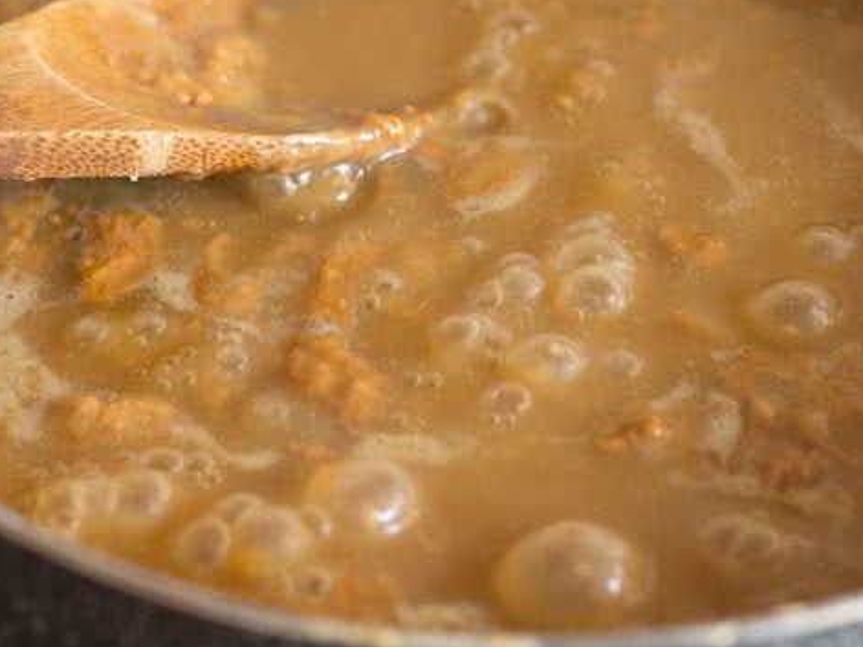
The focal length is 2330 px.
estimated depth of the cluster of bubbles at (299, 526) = 14.7 in
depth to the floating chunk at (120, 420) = 15.5 in
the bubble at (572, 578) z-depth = 14.2 in
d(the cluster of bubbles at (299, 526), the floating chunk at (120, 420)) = 1.7 in
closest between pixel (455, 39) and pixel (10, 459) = pixel (10, 459)
